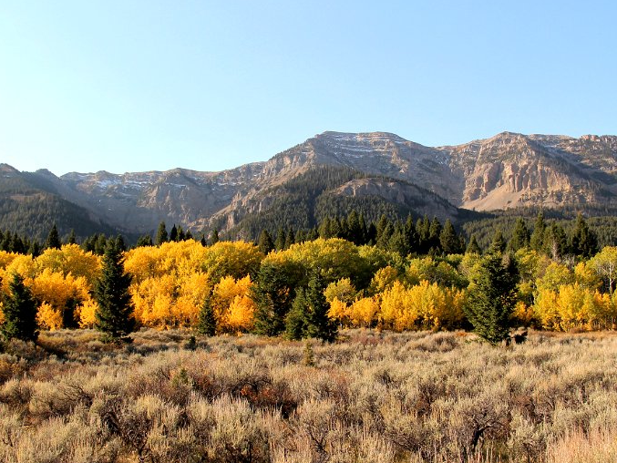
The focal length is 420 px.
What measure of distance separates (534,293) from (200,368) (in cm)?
6005

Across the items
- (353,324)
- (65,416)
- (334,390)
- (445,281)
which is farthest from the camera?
(445,281)

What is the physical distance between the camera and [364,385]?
10537 millimetres

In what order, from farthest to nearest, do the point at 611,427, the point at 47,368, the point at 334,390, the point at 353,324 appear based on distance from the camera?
the point at 353,324 > the point at 47,368 > the point at 334,390 > the point at 611,427

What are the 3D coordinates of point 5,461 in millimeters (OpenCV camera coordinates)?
(-4337, 3300, 5789)

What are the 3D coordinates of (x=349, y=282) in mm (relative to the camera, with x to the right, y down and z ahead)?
(5650, 7339, 58576)

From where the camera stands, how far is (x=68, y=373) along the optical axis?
1385 centimetres

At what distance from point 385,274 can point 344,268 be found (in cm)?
707

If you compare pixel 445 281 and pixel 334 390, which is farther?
pixel 445 281

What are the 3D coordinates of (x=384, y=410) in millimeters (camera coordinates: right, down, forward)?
(1548, 3709, 8592)

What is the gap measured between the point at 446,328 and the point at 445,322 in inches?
33.6

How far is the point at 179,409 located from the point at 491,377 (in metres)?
8.54

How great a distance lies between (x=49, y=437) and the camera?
262 inches

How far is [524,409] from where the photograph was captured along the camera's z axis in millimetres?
8854

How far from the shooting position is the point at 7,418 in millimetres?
8384

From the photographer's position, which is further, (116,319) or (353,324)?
(353,324)

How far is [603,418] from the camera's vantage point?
7279mm

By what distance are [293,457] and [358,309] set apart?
156 ft

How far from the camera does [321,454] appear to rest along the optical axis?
19.7 feet

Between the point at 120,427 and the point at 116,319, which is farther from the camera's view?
the point at 116,319

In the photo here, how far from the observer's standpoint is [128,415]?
780cm

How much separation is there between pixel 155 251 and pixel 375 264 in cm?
3650

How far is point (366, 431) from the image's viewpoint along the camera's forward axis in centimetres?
709
